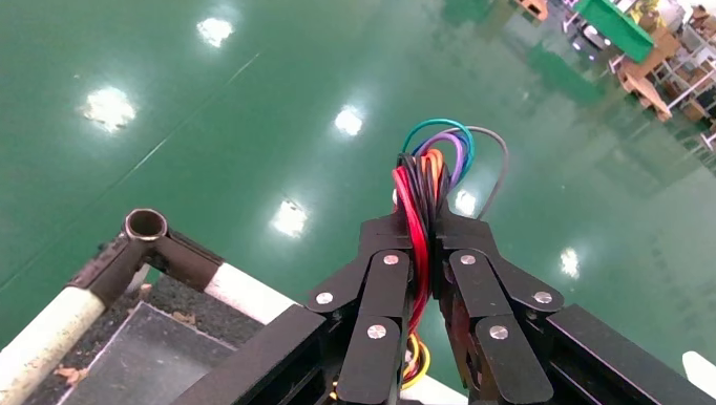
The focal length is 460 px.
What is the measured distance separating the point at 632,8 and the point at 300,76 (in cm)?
448.0

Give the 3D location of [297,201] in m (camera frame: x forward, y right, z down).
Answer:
(1.665, -0.212, -0.002)

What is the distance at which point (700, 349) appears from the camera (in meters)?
2.422

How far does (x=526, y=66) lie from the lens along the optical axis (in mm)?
3457

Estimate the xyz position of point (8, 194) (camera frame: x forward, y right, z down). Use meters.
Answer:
(1.208, -0.874, -0.020)

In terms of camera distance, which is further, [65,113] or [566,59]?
[566,59]

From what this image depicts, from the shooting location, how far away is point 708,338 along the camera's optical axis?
2.532 m

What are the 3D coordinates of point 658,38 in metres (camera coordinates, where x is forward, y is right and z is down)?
(4.568, 3.193, -1.744)

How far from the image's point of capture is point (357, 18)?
2599mm

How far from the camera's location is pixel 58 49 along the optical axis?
154.1cm

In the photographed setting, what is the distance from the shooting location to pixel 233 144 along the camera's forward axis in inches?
65.81

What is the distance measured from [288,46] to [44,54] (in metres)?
0.956

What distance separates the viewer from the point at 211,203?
1497 millimetres

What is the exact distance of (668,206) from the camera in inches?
130.34

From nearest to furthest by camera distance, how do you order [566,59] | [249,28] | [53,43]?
1. [53,43]
2. [249,28]
3. [566,59]

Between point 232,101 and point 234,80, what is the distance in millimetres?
119

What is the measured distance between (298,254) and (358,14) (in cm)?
167.5

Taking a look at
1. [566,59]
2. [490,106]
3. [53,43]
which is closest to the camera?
[53,43]

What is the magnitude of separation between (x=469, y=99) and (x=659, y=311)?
5.315ft

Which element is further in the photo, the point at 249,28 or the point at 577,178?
the point at 577,178

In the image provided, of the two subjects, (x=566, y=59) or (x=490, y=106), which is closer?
(x=490, y=106)

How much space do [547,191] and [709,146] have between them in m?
3.706

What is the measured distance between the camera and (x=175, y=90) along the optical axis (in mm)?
1683
